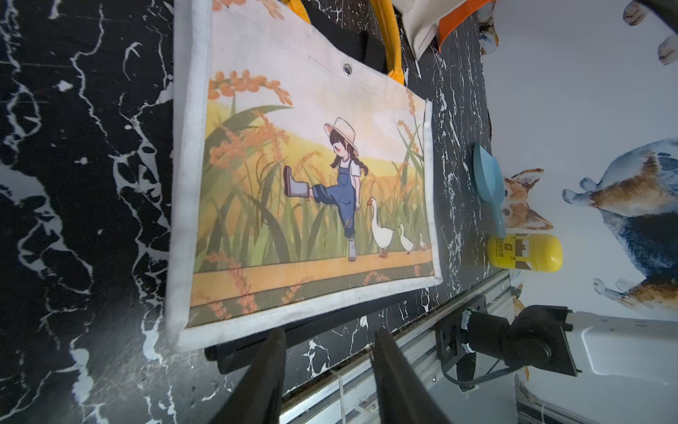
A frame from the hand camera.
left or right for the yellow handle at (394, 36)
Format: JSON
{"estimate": "right"}
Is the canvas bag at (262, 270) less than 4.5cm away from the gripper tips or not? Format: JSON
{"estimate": false}
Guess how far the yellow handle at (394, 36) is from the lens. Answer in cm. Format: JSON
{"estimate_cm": 30.0}
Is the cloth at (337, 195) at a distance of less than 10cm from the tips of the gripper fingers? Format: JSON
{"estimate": false}
